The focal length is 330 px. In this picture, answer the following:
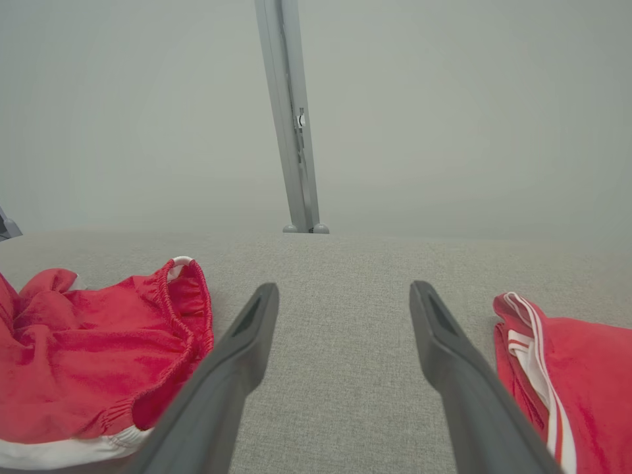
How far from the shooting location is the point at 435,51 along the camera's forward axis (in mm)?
580

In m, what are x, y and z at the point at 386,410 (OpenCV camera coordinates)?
(0.050, 0.126, 0.222)

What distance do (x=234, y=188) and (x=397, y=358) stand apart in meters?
0.648

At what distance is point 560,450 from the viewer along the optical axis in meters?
0.162

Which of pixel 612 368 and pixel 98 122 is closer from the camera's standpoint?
pixel 612 368

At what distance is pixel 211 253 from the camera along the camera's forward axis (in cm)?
45.4

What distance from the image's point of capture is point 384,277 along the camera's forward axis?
36.8 cm

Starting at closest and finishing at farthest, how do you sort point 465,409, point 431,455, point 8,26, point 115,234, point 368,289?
1. point 465,409
2. point 431,455
3. point 368,289
4. point 115,234
5. point 8,26

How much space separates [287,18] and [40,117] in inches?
27.09

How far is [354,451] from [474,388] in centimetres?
17.5

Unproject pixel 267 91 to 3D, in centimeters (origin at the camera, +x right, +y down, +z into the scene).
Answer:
(-9.8, -29.4, 68.7)

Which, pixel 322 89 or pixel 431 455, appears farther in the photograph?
pixel 322 89

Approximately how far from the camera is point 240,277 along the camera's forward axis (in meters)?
0.389

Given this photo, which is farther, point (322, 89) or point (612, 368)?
point (322, 89)

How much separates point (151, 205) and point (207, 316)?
713 mm

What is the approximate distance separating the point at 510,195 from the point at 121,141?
90.1 centimetres

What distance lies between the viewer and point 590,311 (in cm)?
29.4

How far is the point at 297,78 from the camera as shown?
66.9cm

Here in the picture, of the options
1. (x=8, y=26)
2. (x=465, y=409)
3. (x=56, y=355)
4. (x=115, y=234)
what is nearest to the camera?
(x=465, y=409)

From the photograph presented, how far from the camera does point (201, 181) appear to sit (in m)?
0.823

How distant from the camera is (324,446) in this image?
206mm

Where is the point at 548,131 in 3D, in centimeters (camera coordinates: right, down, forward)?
(42.8, -19.6, 57.7)

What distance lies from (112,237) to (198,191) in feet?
1.039
